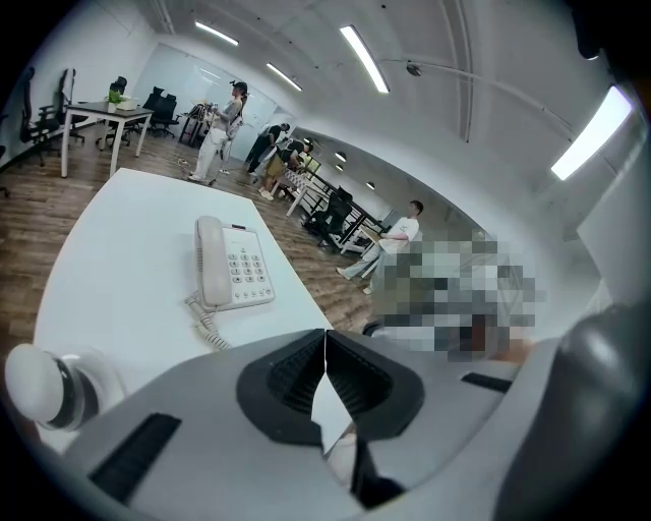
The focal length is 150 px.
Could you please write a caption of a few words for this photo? Gripper facing a desk phone in a busy office
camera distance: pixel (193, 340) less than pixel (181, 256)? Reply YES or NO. YES
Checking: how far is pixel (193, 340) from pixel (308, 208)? Somewhere around 425 centimetres.
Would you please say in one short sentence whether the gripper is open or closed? The gripper looks closed, with its fingertips meeting.
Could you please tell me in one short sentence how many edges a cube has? A cube has twelve edges.
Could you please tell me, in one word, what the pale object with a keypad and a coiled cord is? Telephone
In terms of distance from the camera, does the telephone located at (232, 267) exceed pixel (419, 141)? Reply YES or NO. NO
